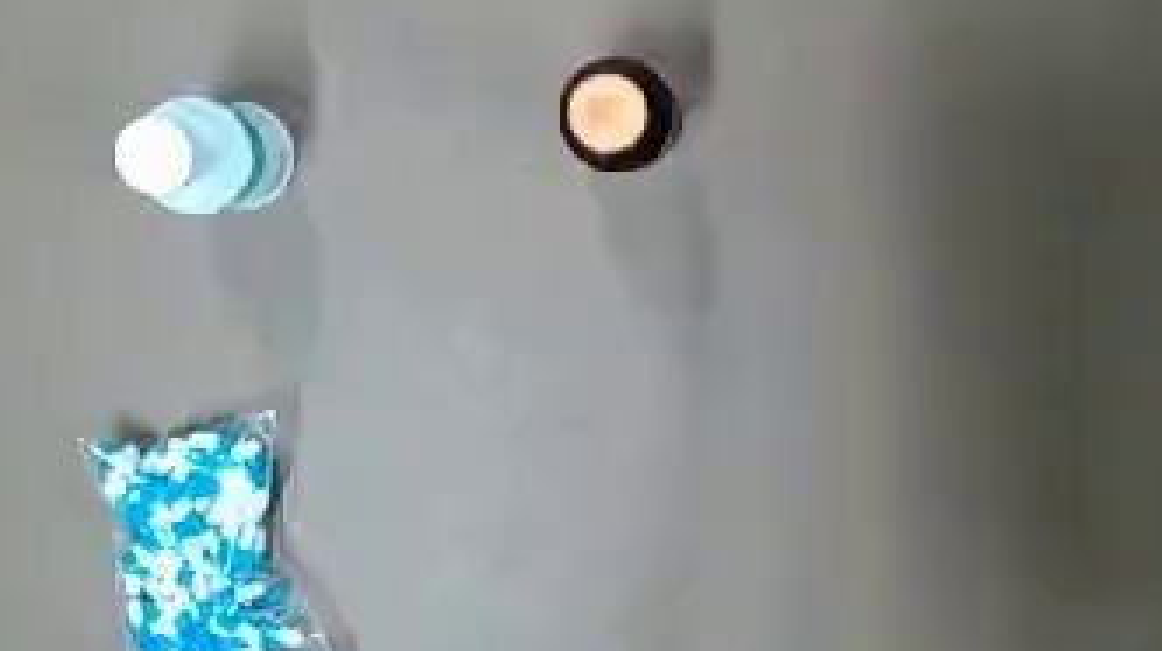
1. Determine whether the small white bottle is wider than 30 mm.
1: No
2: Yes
2
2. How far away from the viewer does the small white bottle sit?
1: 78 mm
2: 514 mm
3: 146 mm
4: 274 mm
2
